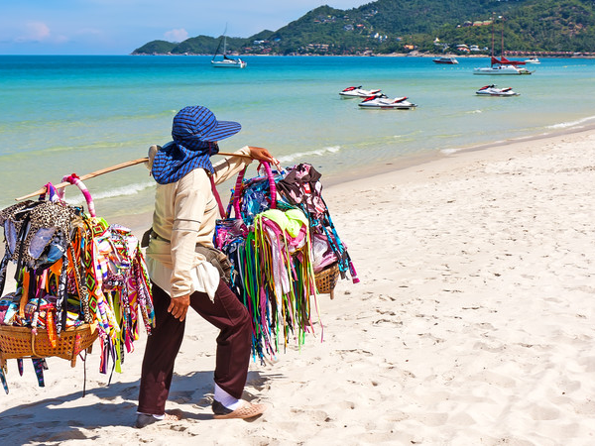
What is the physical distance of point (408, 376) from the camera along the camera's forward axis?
3.99 metres

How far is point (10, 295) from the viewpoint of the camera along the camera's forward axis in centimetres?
317

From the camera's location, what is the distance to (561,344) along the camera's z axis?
4.21 metres

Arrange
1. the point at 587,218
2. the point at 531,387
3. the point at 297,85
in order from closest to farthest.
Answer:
the point at 531,387
the point at 587,218
the point at 297,85

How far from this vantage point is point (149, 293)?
3.32 m

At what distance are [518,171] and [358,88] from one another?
92.4 ft

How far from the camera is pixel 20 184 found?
14032mm

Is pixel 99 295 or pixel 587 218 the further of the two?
pixel 587 218

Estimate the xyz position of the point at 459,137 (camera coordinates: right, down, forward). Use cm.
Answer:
(510, -270, 2090)

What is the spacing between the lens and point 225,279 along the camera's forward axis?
346 cm

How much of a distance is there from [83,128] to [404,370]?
885 inches

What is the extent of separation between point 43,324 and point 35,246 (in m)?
0.35

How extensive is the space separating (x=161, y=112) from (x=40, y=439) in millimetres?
28399

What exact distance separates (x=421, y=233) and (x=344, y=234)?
0.96 m

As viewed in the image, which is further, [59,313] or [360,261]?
[360,261]

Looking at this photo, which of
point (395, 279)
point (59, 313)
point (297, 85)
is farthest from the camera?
point (297, 85)

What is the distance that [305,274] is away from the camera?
3934mm

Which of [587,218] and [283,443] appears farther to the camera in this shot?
[587,218]

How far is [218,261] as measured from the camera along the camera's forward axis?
11.0 feet

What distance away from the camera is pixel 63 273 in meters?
3.09

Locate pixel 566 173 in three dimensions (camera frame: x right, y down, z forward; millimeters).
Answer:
(4440, -810, 10913)

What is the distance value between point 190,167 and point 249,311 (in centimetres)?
103

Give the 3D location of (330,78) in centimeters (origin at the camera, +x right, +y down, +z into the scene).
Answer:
(335, -1454, 6725)
